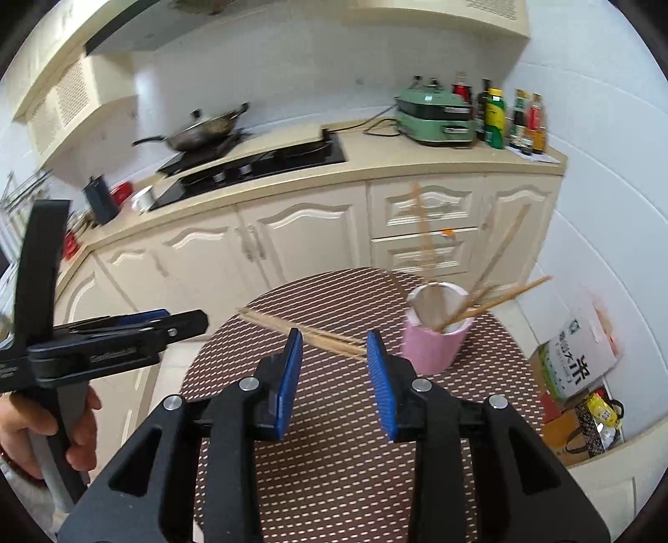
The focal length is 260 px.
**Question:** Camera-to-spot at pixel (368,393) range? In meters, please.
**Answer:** 0.319 m

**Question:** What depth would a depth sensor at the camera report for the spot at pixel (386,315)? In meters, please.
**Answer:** 0.410 m

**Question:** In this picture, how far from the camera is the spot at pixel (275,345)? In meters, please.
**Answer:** 0.399 m

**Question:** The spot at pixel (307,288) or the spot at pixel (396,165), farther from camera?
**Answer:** the spot at pixel (396,165)

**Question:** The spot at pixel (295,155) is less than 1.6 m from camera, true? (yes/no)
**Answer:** yes

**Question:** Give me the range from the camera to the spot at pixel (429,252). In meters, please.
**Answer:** 0.886 m

